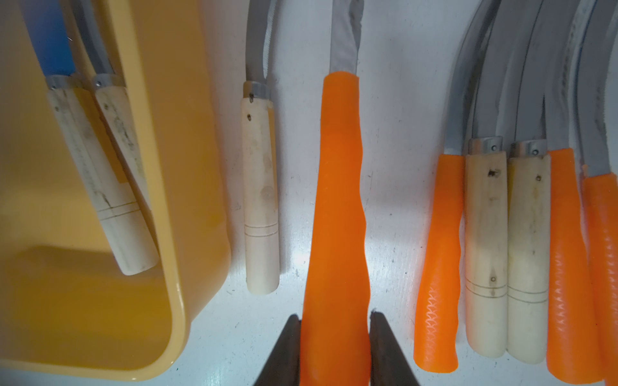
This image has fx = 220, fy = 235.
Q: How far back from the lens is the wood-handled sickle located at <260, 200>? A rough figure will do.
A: It's 14 cm away.
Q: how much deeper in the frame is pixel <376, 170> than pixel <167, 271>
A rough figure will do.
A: Roughly 4 cm farther from the camera.
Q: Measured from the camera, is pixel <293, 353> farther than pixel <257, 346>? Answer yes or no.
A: No.
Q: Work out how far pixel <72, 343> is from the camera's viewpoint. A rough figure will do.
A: The depth is 14 cm.
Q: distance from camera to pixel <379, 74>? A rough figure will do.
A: That's 13 cm.
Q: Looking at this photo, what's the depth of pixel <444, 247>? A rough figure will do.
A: 14 cm.
